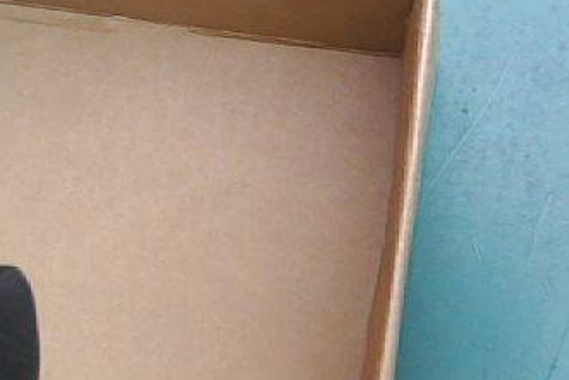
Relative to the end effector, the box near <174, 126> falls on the left.
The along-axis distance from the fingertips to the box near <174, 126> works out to 23 centimetres.
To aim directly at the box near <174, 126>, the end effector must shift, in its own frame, down.
